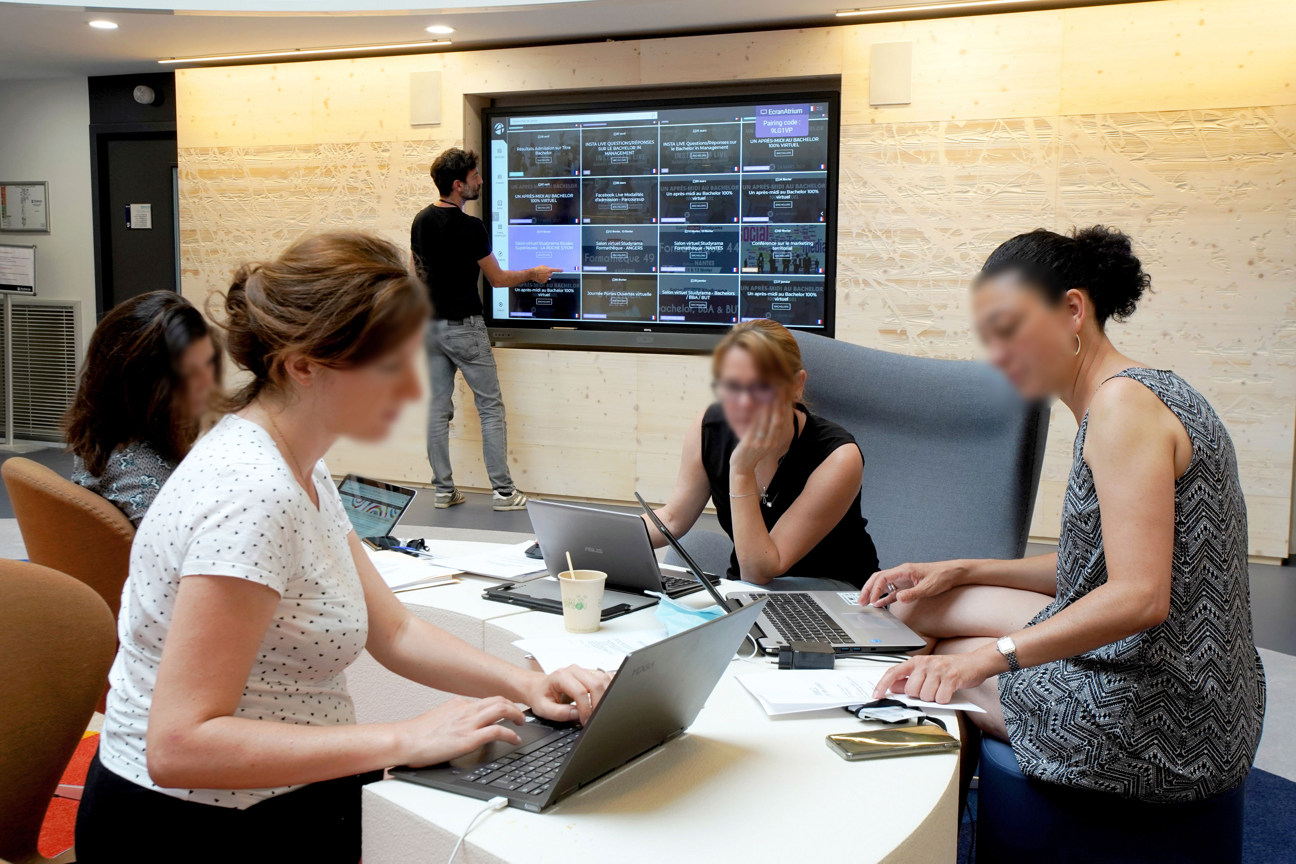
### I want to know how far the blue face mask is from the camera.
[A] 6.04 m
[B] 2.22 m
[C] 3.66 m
B

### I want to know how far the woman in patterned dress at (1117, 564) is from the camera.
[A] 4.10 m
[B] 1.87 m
B

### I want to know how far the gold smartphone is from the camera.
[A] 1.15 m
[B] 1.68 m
B

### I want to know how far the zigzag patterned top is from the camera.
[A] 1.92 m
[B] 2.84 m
A

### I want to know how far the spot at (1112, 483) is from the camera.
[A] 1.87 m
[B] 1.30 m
A

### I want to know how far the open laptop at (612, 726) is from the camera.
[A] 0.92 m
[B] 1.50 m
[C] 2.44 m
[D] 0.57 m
B

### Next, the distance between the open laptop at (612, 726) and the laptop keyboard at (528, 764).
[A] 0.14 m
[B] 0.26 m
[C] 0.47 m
A

